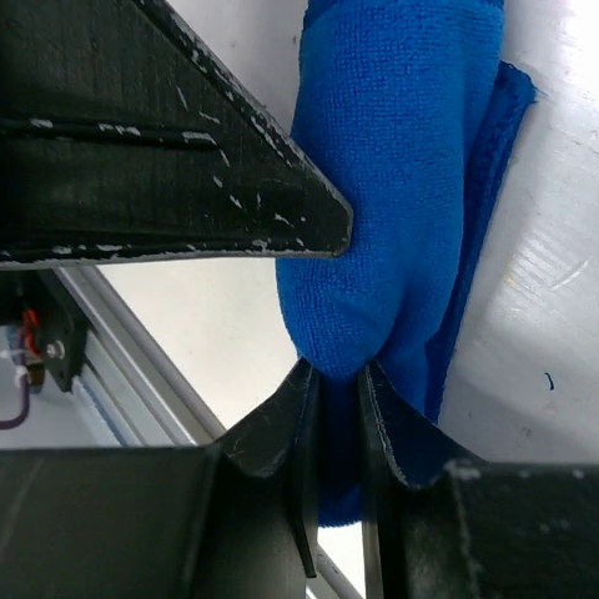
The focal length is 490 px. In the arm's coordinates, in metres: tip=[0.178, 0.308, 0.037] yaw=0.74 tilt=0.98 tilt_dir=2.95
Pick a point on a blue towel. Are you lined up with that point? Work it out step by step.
Blue towel: pixel (411, 109)
Going straight down, the gripper lands at: (394, 350)
Offset right in the image ~ 0.030 m
Offset up in the image ~ 0.069 m
Image right, in the arm's axes = (cos(yaw), sin(yaw)) = (cos(0.74), sin(0.74)) = (0.738, 0.674)
Image up, in the arm's axes = (-sin(yaw), cos(yaw)) = (-0.674, 0.738)
Move = offset right * image right + offset up * image up = 0.030 * (0.738, 0.674) + 0.069 * (-0.674, 0.738) = (-0.024, 0.071) m
Goal = tip + move = (0.178, 0.308) + (-0.024, 0.071) = (0.154, 0.379) m
Distance to move = sqrt((-0.024)**2 + 0.071**2) = 0.075 m
Lined up (within 0.02 m)? 0.075 >= 0.02, so no
